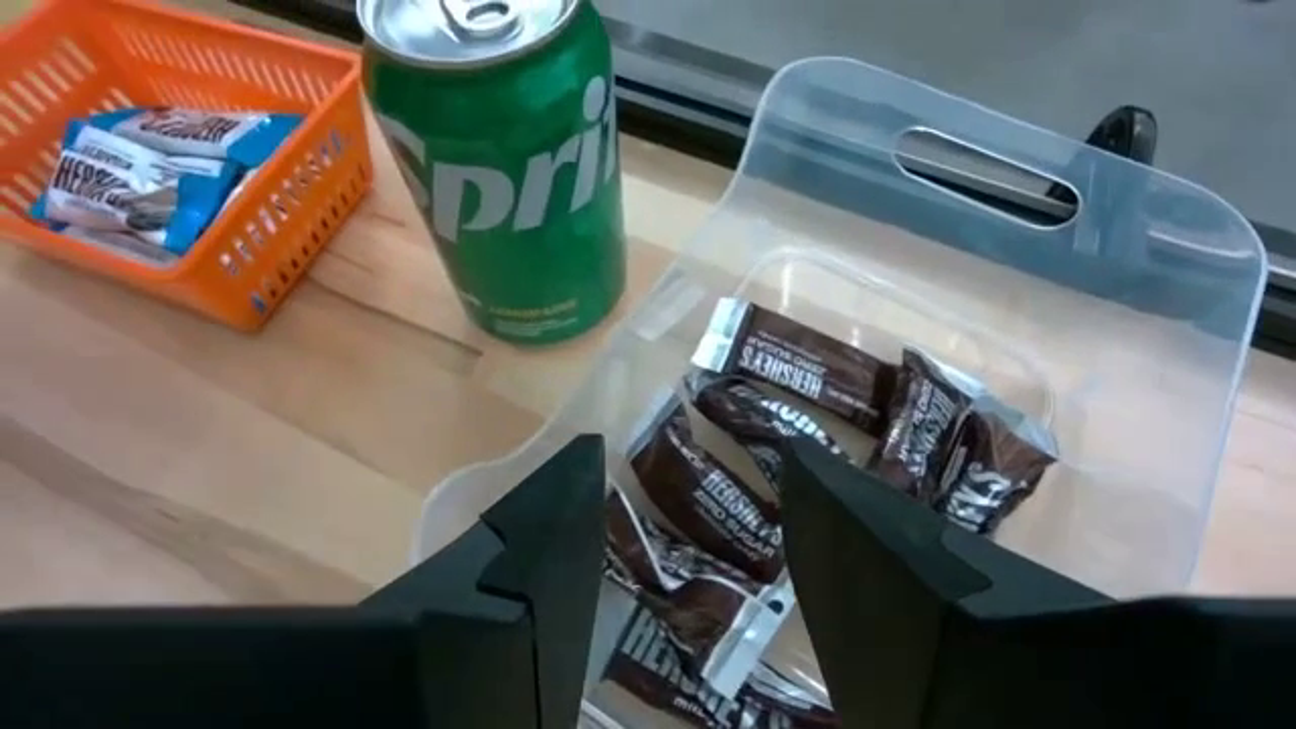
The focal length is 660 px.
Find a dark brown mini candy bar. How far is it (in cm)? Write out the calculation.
Pixel: (758, 345)
Edges: (708, 328), (885, 398)
Apparent span = sqrt((885 - 708)^2 + (398 - 328)^2) = 190 px
Actual span: about 6.5 cm
Depth = focal length * actual span / apparent span = 660 * 6.5 / 190 = 22.6 cm
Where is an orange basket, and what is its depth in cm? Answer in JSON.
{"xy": [106, 53], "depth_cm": 29.0}
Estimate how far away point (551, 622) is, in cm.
6.7
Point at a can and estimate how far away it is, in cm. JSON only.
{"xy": [489, 69], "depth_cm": 14.8}
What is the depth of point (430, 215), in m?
0.189
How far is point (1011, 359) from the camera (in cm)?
24.2
